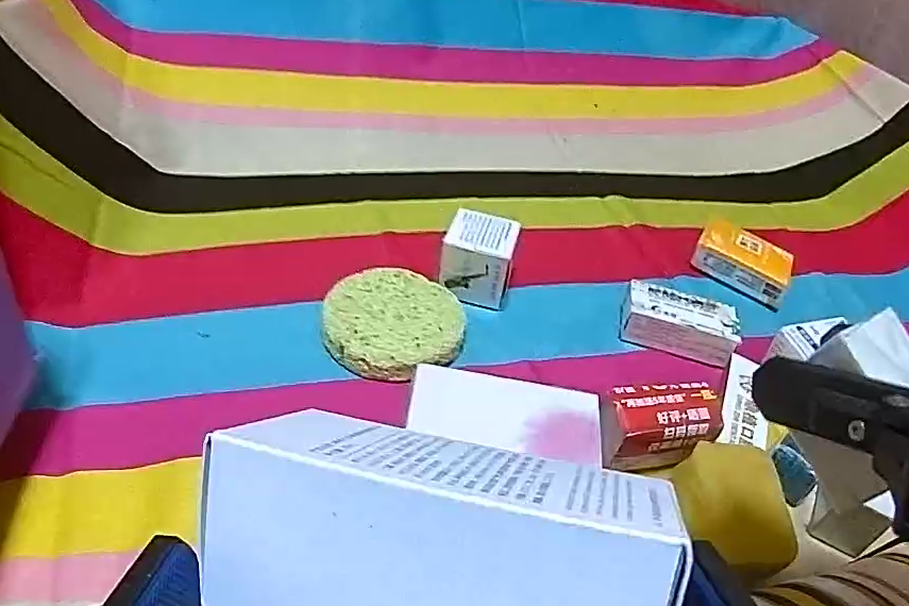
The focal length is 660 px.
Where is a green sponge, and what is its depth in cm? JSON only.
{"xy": [389, 321], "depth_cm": 35.1}
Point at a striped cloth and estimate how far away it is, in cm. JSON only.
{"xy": [206, 134], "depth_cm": 47.4}
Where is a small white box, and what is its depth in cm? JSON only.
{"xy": [490, 575], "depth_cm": 9.5}
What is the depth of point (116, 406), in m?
0.30
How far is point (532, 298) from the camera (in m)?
0.40
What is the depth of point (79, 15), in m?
0.41
